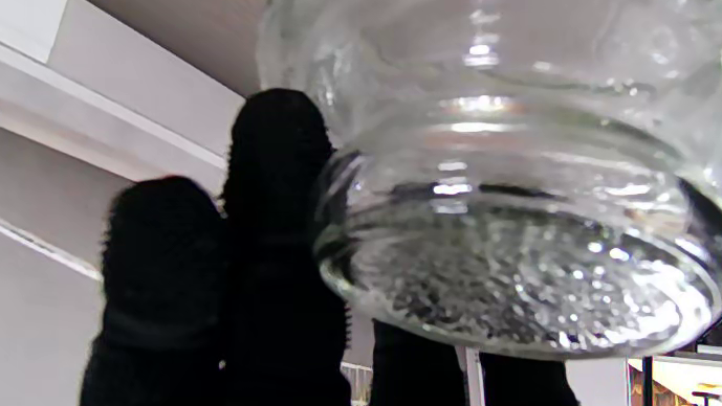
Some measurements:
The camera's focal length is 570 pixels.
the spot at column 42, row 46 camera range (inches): 13
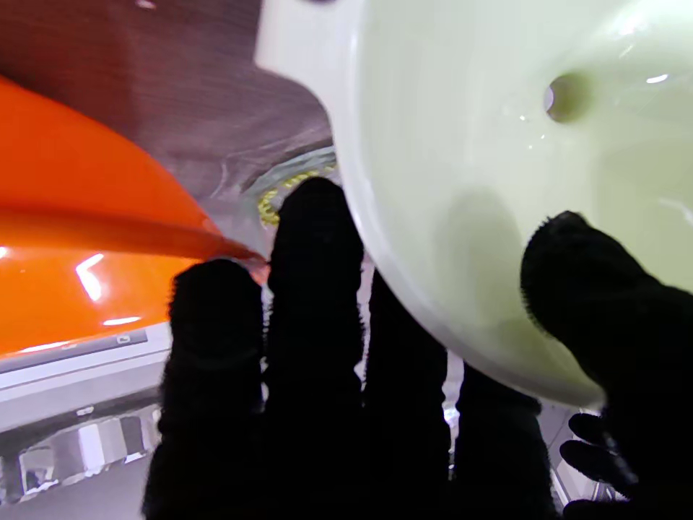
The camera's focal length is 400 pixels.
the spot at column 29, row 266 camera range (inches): 7
